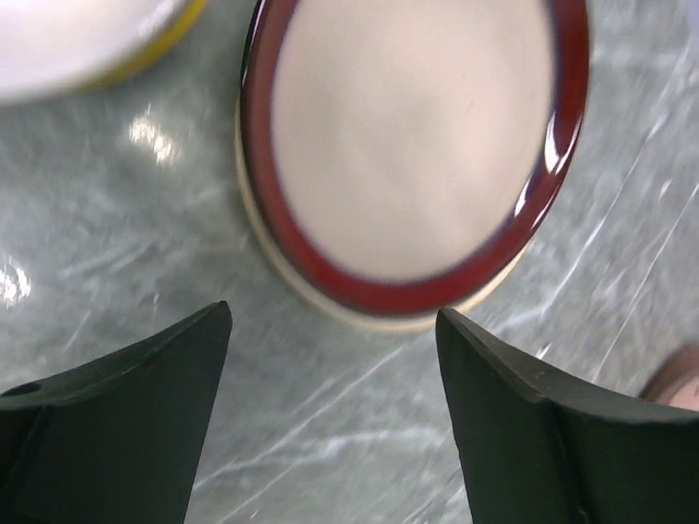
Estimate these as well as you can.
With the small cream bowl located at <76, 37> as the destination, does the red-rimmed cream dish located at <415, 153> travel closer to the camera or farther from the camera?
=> Closer.
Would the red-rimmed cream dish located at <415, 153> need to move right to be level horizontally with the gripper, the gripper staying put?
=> No.
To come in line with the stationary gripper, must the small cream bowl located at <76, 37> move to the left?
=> No.
